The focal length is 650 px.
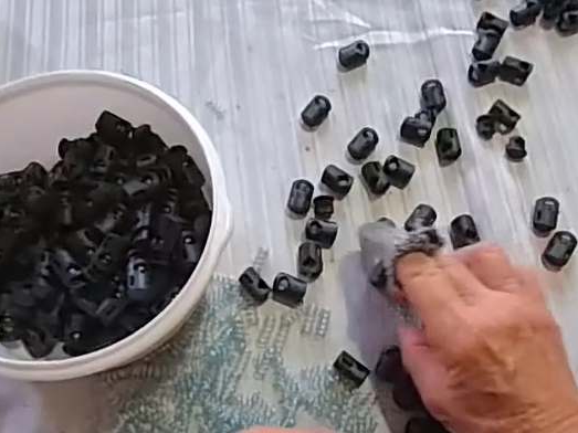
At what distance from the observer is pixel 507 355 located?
304 millimetres

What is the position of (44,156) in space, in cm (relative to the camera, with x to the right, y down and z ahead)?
(-15.4, -3.8, 40.6)

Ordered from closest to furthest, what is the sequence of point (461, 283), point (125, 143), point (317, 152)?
point (461, 283), point (125, 143), point (317, 152)

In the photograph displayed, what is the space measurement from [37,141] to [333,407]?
0.780 feet

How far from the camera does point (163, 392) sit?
1.192ft

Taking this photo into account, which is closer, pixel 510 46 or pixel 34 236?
pixel 34 236

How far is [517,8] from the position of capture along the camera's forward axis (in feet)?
1.514

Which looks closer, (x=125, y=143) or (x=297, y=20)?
(x=125, y=143)

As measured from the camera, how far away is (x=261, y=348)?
378 millimetres

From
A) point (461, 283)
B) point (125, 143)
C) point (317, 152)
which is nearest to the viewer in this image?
point (461, 283)

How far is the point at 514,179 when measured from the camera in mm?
414

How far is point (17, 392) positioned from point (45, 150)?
14.6 cm

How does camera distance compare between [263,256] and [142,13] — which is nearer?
[263,256]

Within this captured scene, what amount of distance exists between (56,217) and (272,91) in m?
0.165

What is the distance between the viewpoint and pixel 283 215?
40.8 cm

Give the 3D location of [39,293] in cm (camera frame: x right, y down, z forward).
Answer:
(-13.5, 4.1, 34.8)

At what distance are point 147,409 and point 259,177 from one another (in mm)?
156

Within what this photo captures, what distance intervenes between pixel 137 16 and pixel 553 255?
1.053 ft

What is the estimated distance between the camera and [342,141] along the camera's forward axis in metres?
0.427

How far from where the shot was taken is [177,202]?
1.178 feet

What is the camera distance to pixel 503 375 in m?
0.300

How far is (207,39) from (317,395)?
0.252 meters

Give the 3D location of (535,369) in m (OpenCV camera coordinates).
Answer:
(0.116, 0.072, 0.308)
